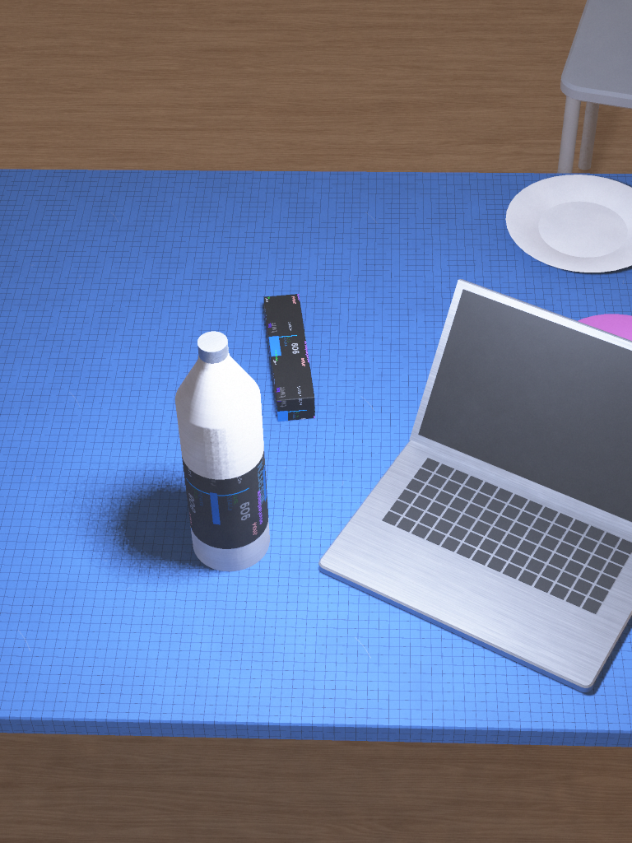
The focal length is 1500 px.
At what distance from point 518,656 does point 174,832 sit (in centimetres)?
84.5

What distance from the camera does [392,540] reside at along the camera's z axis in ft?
5.56

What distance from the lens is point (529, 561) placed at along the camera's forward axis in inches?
65.72

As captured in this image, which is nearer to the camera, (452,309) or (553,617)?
(553,617)

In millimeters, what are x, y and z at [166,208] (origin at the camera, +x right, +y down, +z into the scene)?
(-212, -302, 2137)

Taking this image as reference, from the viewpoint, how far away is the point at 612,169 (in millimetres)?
3311

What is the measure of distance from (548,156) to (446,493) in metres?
1.78

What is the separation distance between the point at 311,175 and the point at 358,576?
0.75 meters

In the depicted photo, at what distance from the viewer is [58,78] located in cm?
360.1

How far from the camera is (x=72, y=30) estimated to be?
374.6 cm

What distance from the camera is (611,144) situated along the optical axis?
337.4 centimetres

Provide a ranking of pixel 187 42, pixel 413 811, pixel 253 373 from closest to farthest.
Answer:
pixel 253 373
pixel 413 811
pixel 187 42

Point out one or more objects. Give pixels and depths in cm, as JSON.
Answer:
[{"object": "laptop", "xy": [515, 509], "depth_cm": 172.1}, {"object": "bottle", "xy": [223, 458], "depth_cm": 154.8}]

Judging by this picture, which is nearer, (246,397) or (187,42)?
(246,397)

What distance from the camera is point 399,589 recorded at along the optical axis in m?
1.65

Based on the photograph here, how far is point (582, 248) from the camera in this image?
205.3cm

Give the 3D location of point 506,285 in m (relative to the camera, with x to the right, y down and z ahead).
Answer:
(0.255, -0.182, 2.009)

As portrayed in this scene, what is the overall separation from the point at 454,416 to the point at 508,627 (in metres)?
0.28
